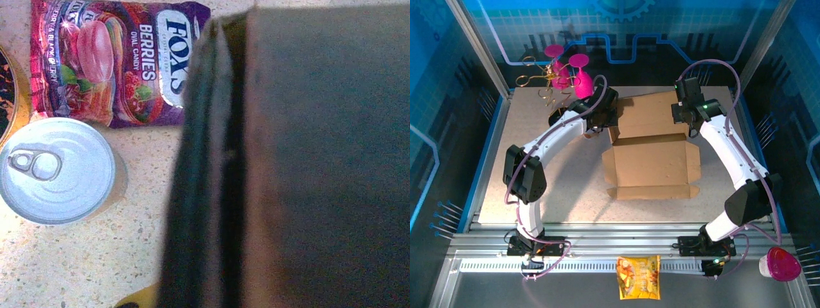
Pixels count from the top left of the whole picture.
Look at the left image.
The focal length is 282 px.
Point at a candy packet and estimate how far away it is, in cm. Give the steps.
Location: (115, 60)
Edges: (30, 62), (187, 65)
Size in pixels = sqrt((187 - 30)^2 + (65 - 62)^2) = 157 px
True size: about 13.6 cm
Depth = focal length * true size / size in pixels = 282 * 13.6 / 157 = 24.4 cm
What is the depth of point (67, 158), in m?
0.20
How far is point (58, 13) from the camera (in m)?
0.24
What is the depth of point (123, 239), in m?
0.25
